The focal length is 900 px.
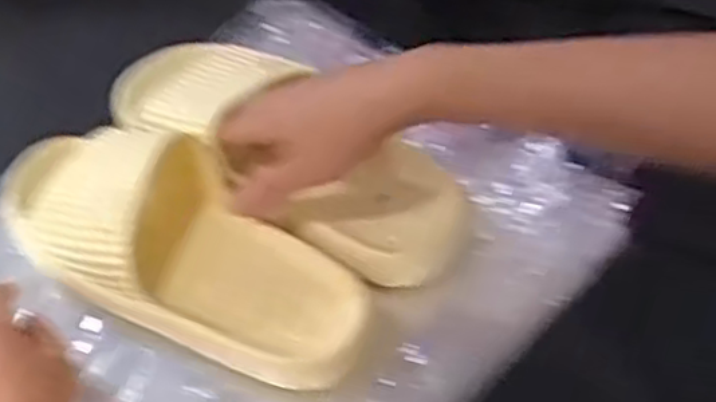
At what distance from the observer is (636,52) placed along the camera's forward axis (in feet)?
1.403

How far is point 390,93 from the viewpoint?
44.6 centimetres

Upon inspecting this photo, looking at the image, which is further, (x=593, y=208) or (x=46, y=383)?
(x=593, y=208)

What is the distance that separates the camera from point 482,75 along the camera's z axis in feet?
1.413

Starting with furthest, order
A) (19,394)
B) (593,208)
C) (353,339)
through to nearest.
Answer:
1. (593,208)
2. (353,339)
3. (19,394)

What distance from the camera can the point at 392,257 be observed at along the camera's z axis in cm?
52.8

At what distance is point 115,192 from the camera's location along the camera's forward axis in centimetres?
50.7

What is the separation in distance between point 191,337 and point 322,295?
0.076 meters

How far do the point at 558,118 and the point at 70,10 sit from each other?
0.512 m

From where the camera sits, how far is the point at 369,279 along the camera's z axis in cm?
52.6

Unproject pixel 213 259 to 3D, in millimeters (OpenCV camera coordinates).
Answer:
(-81, 33, 502)

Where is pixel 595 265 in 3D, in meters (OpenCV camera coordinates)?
(0.136, 0.038, 0.534)

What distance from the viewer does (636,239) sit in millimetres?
540

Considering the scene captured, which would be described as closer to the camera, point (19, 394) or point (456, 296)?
point (19, 394)

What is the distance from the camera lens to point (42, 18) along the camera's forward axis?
788 millimetres

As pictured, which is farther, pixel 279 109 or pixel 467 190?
pixel 467 190

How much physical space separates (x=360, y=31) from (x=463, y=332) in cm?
24.0

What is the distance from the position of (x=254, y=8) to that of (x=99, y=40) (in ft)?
0.658

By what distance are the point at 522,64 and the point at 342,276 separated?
0.502 feet

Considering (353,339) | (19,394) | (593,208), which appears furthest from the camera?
(593,208)

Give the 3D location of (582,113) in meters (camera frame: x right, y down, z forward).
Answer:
(0.102, -0.040, 0.427)

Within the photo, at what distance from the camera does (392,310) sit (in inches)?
20.30

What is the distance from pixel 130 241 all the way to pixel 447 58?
196 mm
